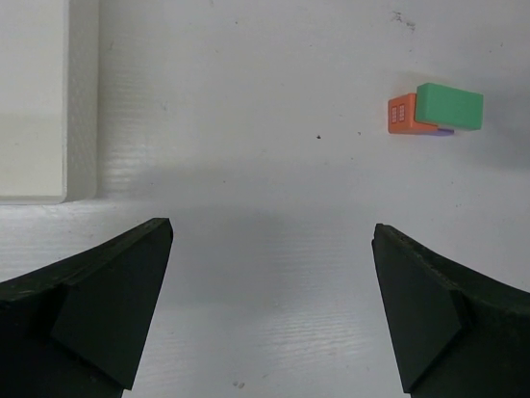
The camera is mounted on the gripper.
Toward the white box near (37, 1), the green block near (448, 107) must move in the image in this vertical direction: up.
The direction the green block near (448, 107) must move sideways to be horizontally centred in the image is left.
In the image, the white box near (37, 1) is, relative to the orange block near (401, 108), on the left.
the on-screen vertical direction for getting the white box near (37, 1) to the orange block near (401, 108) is down
